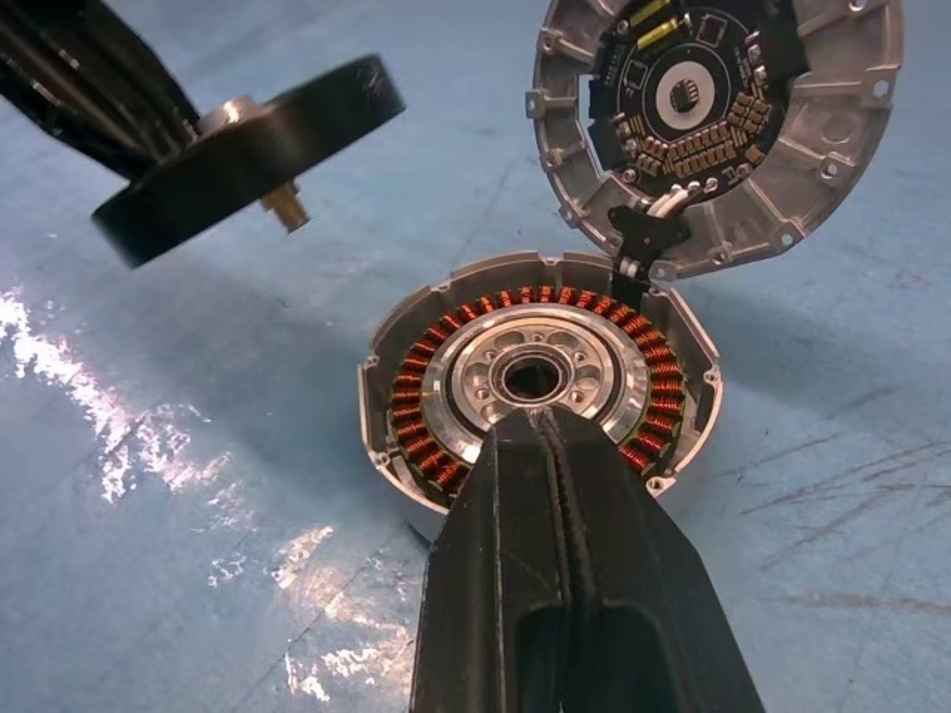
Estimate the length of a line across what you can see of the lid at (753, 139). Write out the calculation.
Actual size ~ 8.9 cm
Edge pixels: (538, 139), (878, 139)
Size in the image = 878 - 538 = 340 px
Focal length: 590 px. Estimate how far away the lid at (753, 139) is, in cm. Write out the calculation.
Depth = focal length * actual size / size in the image = 590 * 8.9 / 340 = 15.4 cm
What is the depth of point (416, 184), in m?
0.285
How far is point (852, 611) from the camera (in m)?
0.135
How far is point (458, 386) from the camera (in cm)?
16.3
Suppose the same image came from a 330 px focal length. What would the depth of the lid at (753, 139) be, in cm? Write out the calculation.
Depth = focal length * actual size / size in the image = 330 * 8.9 / 340 = 8.6 cm
